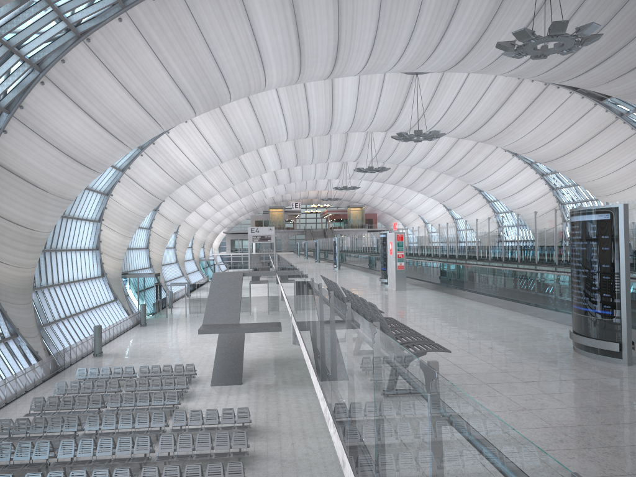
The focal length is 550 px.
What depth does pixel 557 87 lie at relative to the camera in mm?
42810

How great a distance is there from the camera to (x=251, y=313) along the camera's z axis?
52.5m

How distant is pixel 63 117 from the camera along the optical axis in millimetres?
25074

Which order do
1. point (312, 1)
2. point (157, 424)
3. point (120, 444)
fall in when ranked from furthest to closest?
point (312, 1) → point (157, 424) → point (120, 444)

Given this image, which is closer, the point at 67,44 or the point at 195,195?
the point at 67,44

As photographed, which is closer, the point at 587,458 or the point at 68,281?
the point at 587,458

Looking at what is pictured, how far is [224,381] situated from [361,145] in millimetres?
42665

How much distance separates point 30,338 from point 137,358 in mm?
5975

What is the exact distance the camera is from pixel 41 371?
27.1 metres

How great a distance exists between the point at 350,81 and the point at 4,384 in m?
30.4

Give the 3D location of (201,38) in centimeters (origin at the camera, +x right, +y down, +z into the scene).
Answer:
(-527, -903, 2491)

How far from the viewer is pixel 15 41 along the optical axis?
66.3ft

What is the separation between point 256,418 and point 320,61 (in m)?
18.6

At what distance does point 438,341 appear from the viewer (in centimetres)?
816

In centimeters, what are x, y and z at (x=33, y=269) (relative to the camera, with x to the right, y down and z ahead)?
(-1531, 169, 2968)

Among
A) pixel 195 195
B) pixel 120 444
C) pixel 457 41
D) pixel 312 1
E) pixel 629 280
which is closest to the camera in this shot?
pixel 629 280

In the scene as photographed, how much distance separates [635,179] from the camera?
4825 cm

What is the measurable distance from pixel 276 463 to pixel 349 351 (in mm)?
14086

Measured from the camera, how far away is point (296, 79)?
104 feet

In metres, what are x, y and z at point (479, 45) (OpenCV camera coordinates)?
(8.68, -10.42, 29.67)

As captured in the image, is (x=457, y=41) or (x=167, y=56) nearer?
(x=167, y=56)

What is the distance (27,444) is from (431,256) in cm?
1556

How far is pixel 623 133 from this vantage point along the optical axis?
45.3 m
